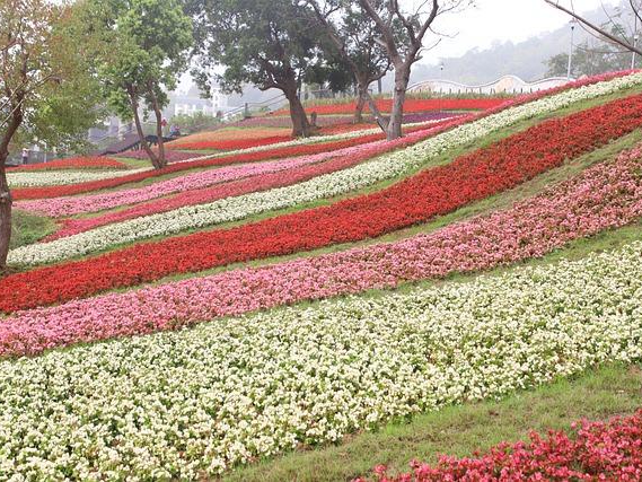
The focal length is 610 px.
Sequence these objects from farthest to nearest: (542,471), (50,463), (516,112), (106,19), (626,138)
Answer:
(106,19), (516,112), (626,138), (50,463), (542,471)

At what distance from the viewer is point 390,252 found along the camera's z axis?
48.7ft

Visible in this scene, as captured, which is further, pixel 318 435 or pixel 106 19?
pixel 106 19

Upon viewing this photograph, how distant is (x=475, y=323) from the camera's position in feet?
33.0

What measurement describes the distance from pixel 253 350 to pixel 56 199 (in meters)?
27.1

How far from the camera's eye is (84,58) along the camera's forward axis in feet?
70.7

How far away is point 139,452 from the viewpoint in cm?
718

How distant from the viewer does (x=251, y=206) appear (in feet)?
73.9

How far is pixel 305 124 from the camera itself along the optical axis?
160 ft

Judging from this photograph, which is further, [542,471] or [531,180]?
[531,180]

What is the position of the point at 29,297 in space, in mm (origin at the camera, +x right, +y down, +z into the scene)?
(-7186, 1393, 15306)

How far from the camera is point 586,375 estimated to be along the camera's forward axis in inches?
315

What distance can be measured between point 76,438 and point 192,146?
50248 mm

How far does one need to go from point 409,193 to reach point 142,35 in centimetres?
2306

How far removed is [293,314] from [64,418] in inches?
181

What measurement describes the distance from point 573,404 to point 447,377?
173cm

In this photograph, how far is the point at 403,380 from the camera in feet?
27.8

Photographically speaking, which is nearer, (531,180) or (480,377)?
(480,377)

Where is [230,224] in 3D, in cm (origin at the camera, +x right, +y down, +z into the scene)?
(-307, -58, 2095)

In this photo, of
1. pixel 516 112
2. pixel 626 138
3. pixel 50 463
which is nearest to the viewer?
pixel 50 463

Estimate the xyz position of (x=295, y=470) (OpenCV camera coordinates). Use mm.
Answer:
(-276, 2442, 6553)

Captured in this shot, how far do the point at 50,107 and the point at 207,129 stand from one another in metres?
56.1

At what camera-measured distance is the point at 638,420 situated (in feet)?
20.6
